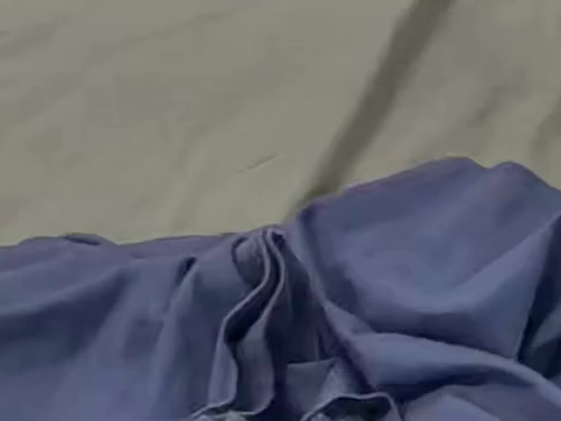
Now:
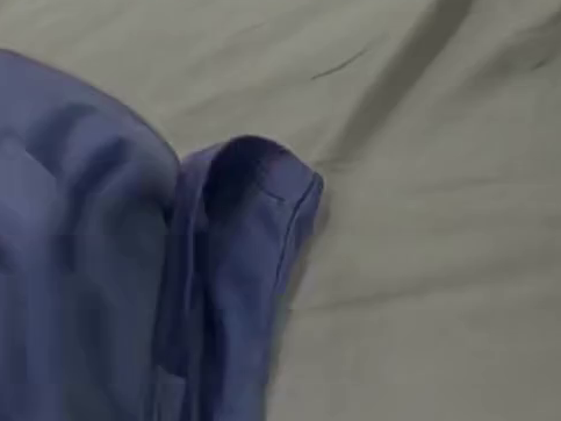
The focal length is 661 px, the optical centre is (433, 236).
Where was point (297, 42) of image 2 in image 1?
[231, 129]
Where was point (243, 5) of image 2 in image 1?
[182, 89]
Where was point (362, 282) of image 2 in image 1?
hidden
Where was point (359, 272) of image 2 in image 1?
hidden
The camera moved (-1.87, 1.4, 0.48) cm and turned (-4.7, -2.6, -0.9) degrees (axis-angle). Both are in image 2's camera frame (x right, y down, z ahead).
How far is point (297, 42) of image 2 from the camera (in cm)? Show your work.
Same point in image 1: (231, 129)
Lens distortion: too large to triangulate
Depth by eye ≈ 31.0 cm
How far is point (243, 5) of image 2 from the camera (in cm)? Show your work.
Same point in image 1: (182, 89)
Lens distortion: too large to triangulate
Depth by eye ≈ 33.6 cm
